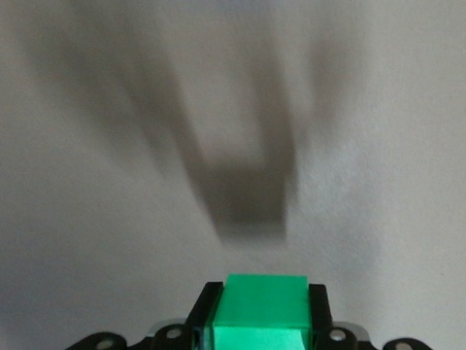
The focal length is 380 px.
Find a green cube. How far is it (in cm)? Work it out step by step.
Position in the image: (262, 320)
Edges: (215, 339), (310, 339)
Size in pixels = 310 - 215 = 95 px
True size ~ 3.2 cm
Distance from the camera = focal length * true size / size in pixels = 380 * 3.2 / 95 = 12.8 cm
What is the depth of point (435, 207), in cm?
20.2
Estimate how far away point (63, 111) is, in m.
0.166
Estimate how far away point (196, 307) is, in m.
0.138
